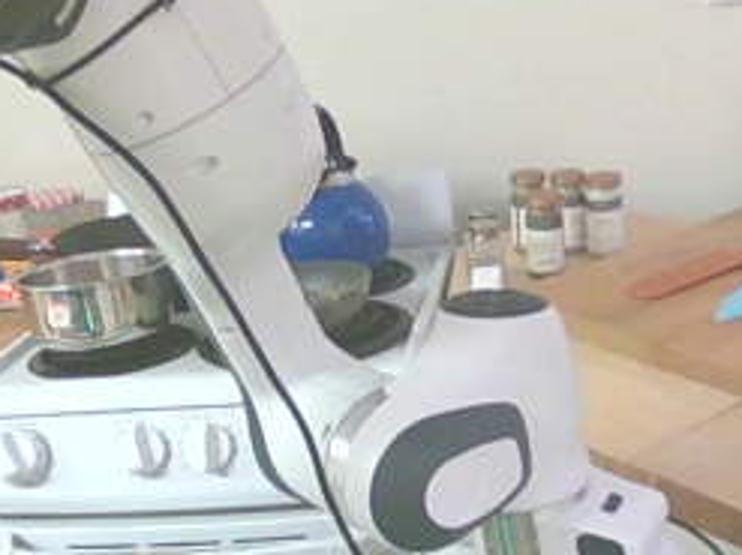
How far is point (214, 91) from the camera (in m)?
0.529
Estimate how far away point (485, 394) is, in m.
0.698
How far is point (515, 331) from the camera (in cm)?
70.5
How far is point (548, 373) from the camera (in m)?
0.721
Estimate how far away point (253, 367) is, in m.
0.722
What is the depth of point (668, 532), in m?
0.781
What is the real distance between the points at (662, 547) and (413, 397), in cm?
20.4
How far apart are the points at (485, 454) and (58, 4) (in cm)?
34.1
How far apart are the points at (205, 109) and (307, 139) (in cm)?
5.8
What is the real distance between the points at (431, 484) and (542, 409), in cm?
9.8
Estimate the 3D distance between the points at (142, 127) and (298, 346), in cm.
23.2
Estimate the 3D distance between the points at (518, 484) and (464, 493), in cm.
4.1
